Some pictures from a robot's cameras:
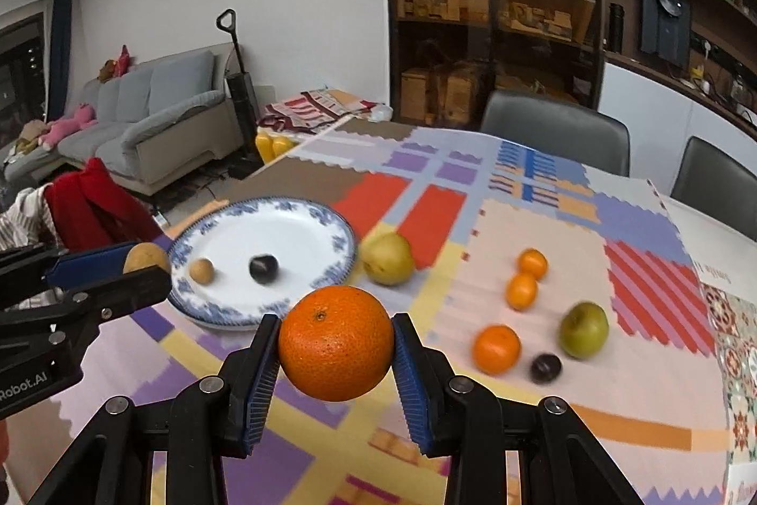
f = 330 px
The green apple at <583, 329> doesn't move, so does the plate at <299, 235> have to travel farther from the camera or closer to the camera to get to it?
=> closer
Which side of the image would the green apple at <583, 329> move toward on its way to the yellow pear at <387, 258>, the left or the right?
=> left
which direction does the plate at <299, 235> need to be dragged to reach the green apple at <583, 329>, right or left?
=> right
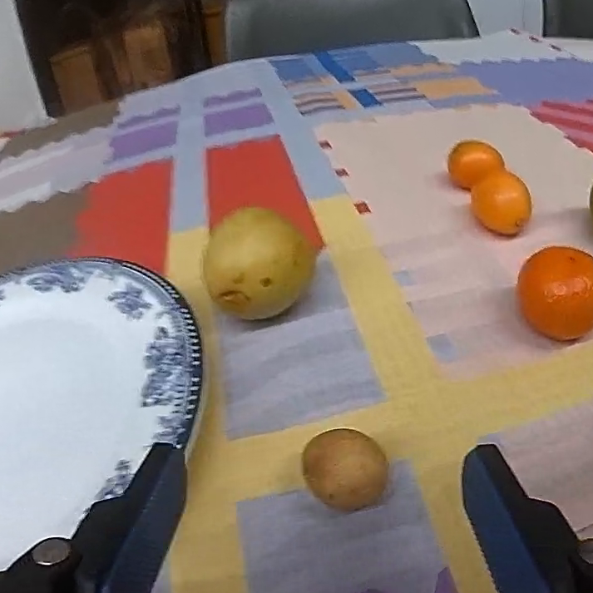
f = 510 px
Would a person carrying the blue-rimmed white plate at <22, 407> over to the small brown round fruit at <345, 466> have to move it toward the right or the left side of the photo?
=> right
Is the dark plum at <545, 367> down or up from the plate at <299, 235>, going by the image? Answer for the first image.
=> down
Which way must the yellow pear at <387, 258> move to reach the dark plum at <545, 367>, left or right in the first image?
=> right
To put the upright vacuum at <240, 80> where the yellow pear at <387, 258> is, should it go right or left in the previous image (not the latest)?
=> right
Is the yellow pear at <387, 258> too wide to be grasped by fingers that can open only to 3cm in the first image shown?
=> yes
